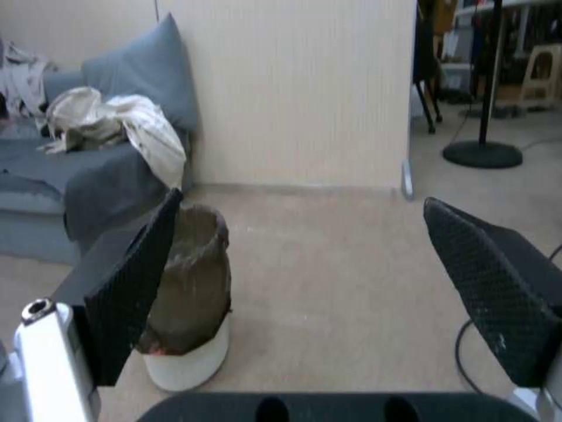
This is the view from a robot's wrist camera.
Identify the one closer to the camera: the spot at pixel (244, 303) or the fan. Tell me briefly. This photo doesn't show any fan.
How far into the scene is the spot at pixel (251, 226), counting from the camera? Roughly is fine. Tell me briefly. I'd say 1.2 metres.
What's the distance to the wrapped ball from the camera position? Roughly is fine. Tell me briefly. I'd need a view that shows the wrapped ball, and this one doesn't.
